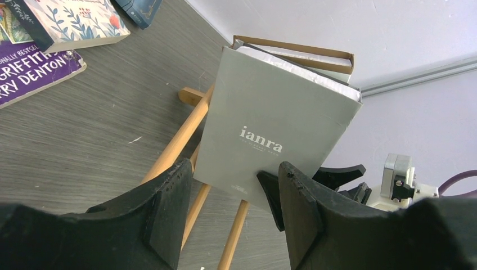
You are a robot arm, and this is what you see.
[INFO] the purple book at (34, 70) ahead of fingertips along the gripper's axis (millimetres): 126
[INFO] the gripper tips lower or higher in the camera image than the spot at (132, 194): higher
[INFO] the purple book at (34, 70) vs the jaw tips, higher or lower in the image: higher
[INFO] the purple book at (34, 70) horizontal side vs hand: left
